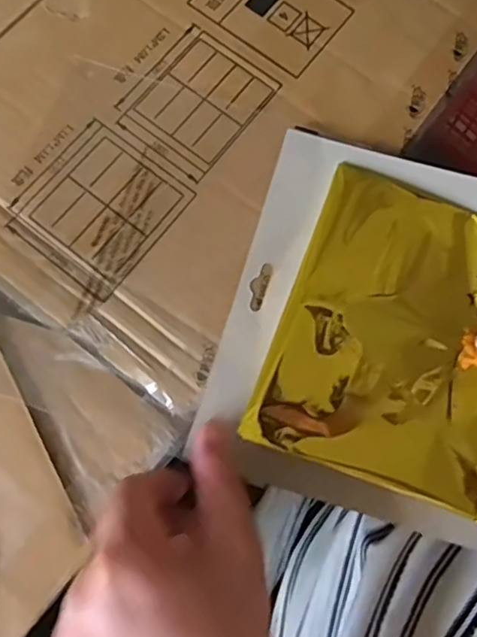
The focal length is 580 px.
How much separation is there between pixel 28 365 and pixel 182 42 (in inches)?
8.53

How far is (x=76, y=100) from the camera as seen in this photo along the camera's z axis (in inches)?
13.86

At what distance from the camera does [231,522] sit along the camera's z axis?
0.865 feet

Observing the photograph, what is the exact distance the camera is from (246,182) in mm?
341

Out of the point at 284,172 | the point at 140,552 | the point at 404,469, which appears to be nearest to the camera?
the point at 140,552

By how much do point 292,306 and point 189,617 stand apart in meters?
0.144

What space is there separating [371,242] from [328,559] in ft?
0.705

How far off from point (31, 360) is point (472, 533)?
243mm

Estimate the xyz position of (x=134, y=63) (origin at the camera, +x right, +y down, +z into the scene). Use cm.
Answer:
(-6.6, -16.2, 35.5)

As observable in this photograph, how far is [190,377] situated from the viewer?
326 millimetres

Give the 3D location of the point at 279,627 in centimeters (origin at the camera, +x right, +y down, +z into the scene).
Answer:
(2.9, 20.0, 41.9)

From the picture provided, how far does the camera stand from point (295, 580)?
1.401 ft

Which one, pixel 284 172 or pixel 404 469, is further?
pixel 284 172

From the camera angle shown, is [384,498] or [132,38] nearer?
[384,498]

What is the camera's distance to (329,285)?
31.0cm

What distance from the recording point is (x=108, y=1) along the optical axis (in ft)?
1.193

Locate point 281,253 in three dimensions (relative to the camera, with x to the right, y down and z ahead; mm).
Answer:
(26, -39, 331)

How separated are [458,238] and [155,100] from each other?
0.201 meters

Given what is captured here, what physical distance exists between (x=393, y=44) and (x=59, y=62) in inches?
8.37

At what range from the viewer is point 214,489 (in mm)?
270

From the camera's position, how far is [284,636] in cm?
40.9

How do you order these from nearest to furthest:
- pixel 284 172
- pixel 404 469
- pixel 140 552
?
pixel 140 552 → pixel 404 469 → pixel 284 172

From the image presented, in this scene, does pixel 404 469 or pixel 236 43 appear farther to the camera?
pixel 236 43
